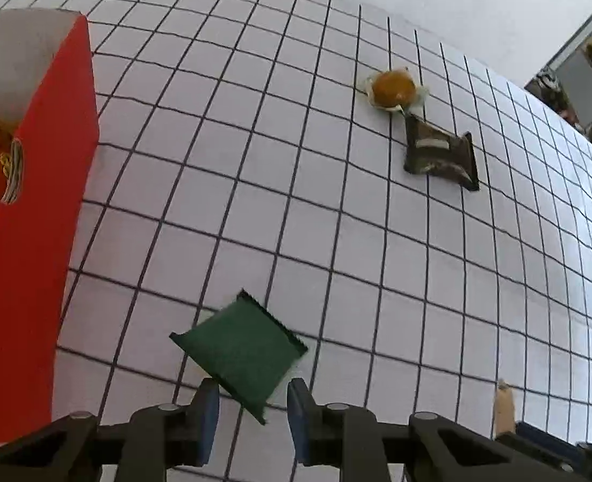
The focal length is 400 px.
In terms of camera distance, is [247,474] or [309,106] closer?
[247,474]

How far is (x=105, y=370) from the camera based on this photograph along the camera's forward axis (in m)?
0.19

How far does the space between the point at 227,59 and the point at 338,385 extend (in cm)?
27.2

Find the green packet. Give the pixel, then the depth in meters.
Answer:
(244, 359), 0.210 meters

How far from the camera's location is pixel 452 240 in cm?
30.9

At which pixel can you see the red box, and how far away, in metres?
(27, 235), 0.142 metres

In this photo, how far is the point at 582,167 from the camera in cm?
46.3

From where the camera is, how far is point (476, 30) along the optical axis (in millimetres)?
987

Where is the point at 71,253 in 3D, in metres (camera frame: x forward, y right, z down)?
(0.213, -0.132, 0.004)

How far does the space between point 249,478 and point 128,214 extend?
172 millimetres

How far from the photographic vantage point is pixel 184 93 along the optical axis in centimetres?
28.9

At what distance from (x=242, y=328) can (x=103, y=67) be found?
237mm

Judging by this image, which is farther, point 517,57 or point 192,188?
point 517,57

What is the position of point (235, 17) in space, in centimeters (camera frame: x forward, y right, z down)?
(35.2, -5.3, -22.2)

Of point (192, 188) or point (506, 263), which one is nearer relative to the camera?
point (192, 188)

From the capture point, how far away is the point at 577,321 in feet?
1.08

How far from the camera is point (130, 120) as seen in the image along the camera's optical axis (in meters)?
0.27

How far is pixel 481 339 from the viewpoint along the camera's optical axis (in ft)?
0.91

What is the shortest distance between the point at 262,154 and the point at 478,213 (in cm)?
19.6
